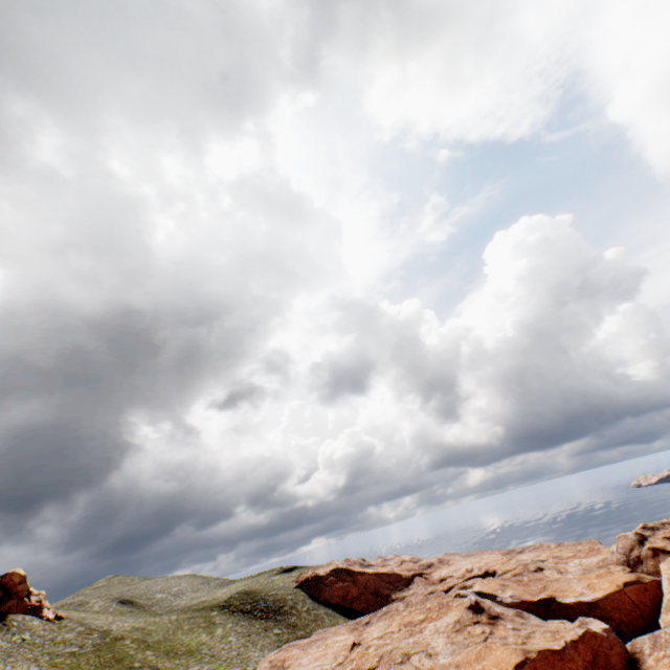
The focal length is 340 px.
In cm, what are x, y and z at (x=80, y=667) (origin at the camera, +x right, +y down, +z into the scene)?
(-3588, 4679, 4716)

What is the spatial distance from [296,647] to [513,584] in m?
38.3

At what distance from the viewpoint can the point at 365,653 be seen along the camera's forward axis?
41656 mm

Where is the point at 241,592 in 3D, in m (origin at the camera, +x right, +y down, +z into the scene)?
(-20.03, 54.95, 71.62)

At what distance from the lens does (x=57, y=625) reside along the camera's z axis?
185 ft

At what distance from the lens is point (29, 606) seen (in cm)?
5884

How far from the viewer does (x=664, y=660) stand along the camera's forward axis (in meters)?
35.9

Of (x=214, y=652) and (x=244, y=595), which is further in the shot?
(x=244, y=595)

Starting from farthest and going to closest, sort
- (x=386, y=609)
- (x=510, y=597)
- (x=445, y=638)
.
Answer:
1. (x=386, y=609)
2. (x=510, y=597)
3. (x=445, y=638)

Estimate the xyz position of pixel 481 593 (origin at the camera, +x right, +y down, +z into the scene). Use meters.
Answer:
(24.41, 43.14, 56.00)

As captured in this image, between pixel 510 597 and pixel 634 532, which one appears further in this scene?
pixel 634 532

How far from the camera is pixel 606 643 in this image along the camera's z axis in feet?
127

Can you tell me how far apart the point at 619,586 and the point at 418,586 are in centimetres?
3756

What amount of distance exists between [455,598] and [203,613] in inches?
1877

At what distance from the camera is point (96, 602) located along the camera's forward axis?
7894 cm

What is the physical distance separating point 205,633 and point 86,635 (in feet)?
62.0

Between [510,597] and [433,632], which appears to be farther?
[510,597]

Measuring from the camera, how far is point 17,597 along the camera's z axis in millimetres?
57500

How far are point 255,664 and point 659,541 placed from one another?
73.2 meters

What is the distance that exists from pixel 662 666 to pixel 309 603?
54962 millimetres

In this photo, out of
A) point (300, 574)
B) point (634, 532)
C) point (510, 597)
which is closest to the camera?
point (510, 597)

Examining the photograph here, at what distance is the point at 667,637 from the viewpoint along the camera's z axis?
37531 millimetres

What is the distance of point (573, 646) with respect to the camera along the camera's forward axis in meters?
35.8
